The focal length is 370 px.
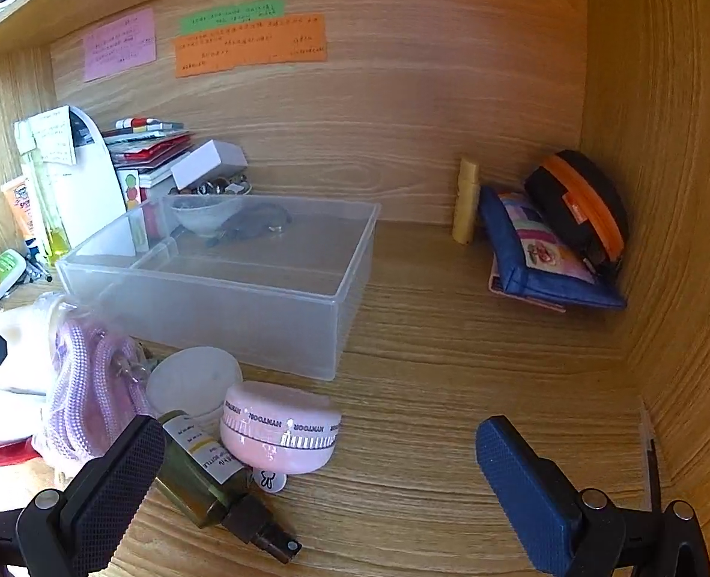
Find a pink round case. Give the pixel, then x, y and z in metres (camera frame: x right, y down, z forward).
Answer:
(280, 427), at (-0.033, 0.064, 0.159)

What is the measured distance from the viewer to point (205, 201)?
0.371m

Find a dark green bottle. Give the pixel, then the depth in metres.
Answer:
(211,475), 0.143 metres

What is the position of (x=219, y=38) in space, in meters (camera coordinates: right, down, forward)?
(-0.163, -0.328, 0.374)

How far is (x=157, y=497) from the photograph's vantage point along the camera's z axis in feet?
0.552

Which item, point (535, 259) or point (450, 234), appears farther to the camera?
point (450, 234)

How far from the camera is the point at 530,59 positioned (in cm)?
34.3

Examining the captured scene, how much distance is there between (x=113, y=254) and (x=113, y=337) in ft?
0.524

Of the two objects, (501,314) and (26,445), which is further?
(501,314)

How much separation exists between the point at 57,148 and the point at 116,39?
8.46 inches

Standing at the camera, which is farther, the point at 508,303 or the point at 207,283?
the point at 508,303

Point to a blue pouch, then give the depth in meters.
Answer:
(542, 253), 0.300 meters

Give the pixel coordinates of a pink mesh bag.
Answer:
(91, 391)

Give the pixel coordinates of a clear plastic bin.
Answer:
(229, 283)

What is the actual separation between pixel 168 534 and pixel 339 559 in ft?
0.312

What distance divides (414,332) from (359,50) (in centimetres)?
32.9

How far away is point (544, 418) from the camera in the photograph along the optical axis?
0.226m

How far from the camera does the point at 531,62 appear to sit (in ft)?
1.131

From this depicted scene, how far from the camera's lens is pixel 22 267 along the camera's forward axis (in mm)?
360

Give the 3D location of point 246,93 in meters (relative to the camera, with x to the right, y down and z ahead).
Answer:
(-0.133, -0.255, 0.417)

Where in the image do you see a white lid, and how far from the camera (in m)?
(196, 379), 0.213 m

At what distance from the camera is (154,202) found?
0.367m

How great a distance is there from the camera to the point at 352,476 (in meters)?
0.194
